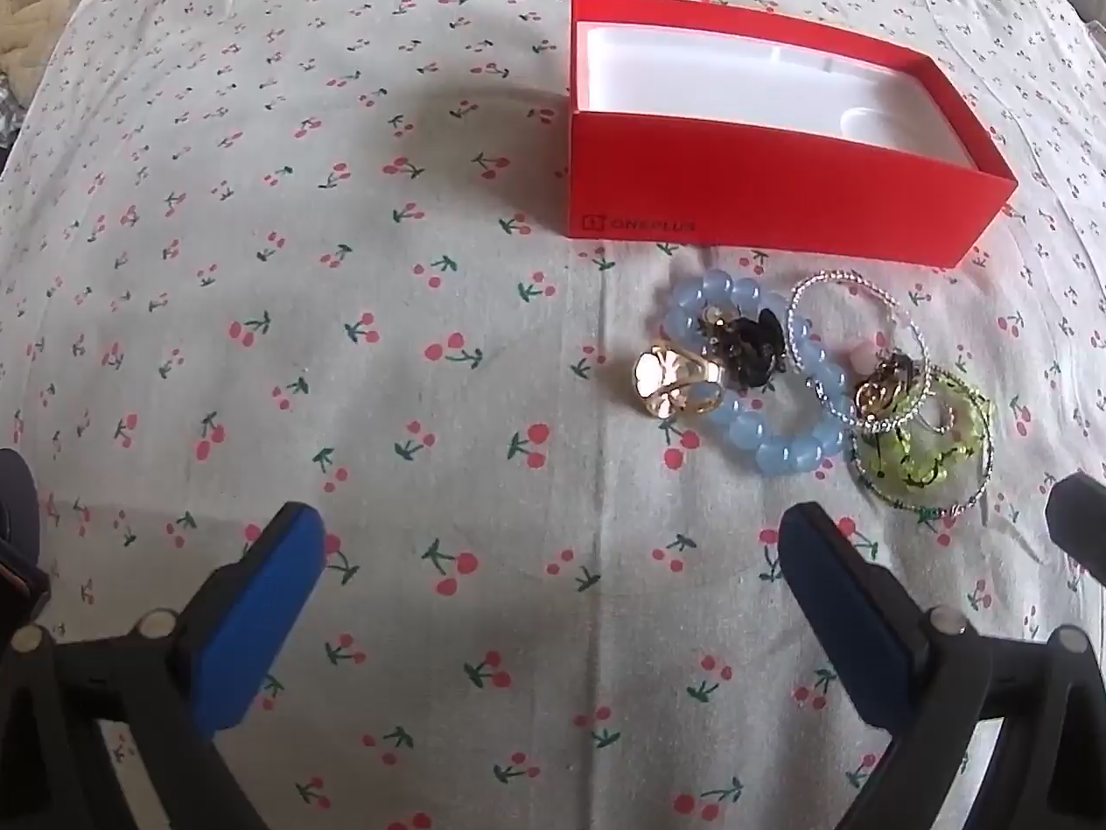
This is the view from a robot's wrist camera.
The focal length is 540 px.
A card covers exactly one half of the image, left or right. Which half must it be if the part of the cherry-print cloth at (271, 257) is hidden? Format: JSON
=> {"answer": "left"}
If the camera rolled a half turn around its lens axis, which side of the image would the cherry-print cloth at (271, 257) be on, right or left? Format: JSON
=> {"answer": "right"}
